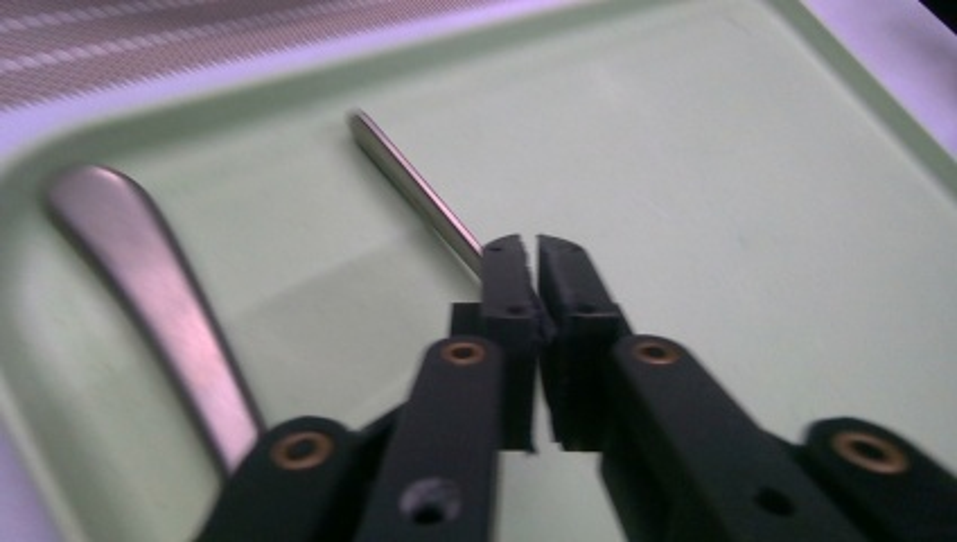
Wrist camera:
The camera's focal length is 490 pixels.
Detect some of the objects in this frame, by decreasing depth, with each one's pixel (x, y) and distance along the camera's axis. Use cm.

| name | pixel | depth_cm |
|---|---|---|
| light green tray | [741, 188] | 20.3 |
| metal rod | [364, 129] | 14.5 |
| metal rod | [107, 213] | 10.6 |

